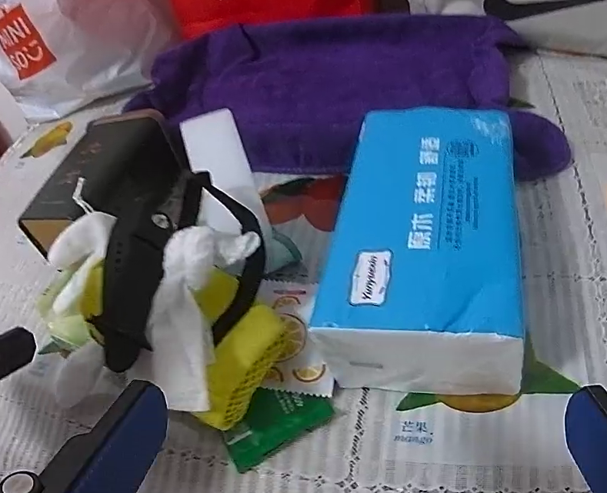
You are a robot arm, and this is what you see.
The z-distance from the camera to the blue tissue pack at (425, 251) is 195 mm.
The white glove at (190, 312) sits 213 mm from the camera.
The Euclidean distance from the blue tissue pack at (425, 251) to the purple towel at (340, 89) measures 261 mm.
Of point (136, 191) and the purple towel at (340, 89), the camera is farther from the purple towel at (340, 89).
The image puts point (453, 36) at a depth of 412 mm.
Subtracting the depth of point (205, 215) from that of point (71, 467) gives -162 mm.
